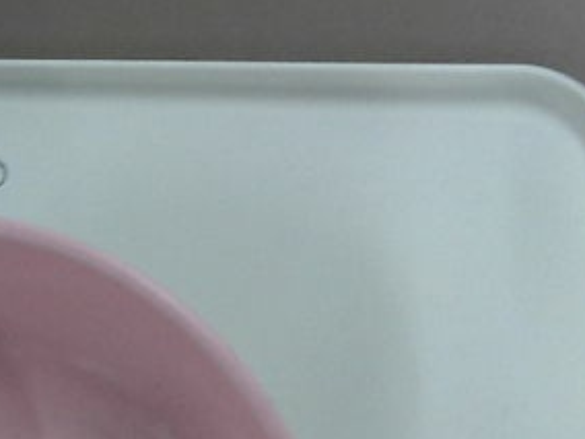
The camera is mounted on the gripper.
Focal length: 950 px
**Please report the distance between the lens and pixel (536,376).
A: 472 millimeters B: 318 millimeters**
B

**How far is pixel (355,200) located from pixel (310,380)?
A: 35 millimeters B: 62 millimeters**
B

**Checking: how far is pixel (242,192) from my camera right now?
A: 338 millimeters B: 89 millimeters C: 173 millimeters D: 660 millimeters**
A

